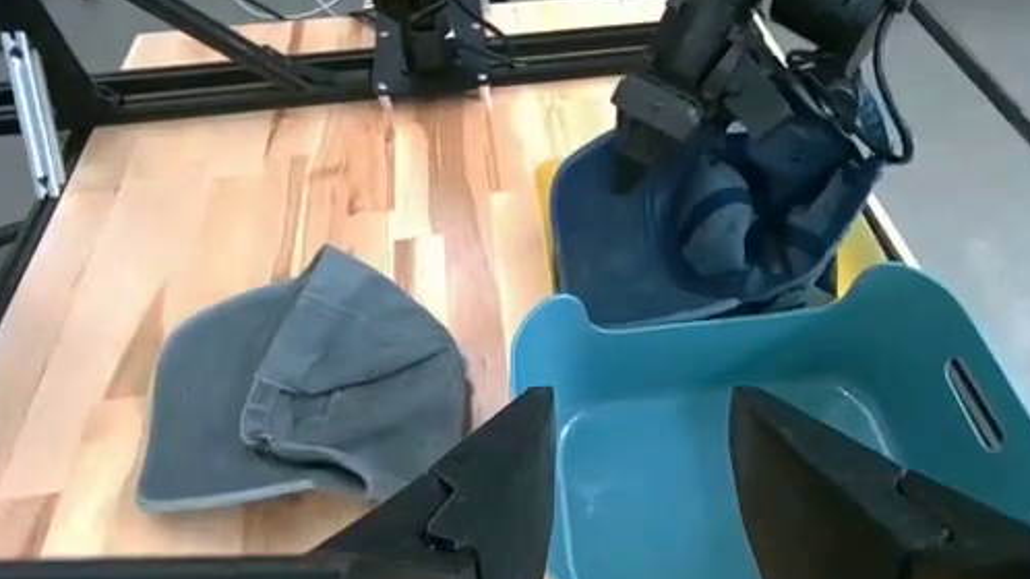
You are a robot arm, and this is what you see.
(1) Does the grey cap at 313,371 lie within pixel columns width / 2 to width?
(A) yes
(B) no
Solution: B
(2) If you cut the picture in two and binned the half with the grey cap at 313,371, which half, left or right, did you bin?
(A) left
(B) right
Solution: A
